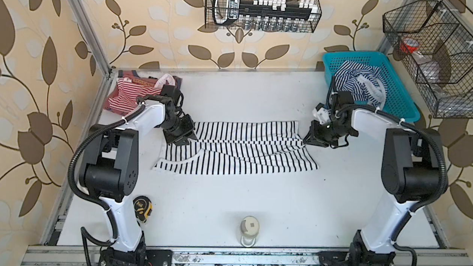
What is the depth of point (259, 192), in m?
0.914
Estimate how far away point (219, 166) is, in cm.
93.6
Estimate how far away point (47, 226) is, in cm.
87.0
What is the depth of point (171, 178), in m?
0.930
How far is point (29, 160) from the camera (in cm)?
78.7
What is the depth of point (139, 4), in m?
1.009
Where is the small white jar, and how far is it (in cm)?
(249, 225), 72.2 cm
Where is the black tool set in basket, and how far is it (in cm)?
(264, 12), 85.0 cm
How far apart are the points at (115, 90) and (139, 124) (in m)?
0.596
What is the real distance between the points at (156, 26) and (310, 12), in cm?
58.3
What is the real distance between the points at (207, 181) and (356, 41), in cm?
82.0
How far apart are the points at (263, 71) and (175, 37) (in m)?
0.414
